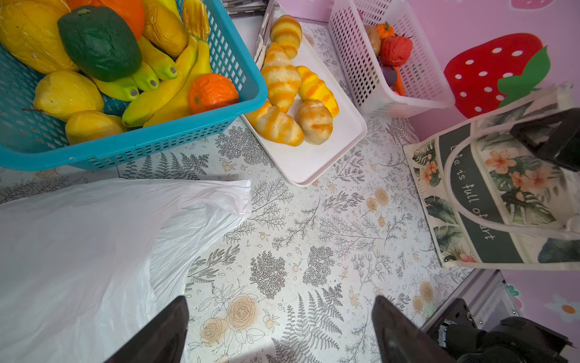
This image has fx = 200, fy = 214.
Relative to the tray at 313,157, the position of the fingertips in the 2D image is lower.
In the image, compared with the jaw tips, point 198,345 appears lower.
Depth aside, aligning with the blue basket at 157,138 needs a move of 121 millimetres to the left and 40 millimetres up.
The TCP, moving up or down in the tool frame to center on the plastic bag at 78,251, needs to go 74 millimetres down.
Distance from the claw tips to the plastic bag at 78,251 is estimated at 268 millimetres.
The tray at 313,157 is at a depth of 406 millimetres.
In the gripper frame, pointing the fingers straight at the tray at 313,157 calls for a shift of 69 millimetres to the right and 40 millimetres down.
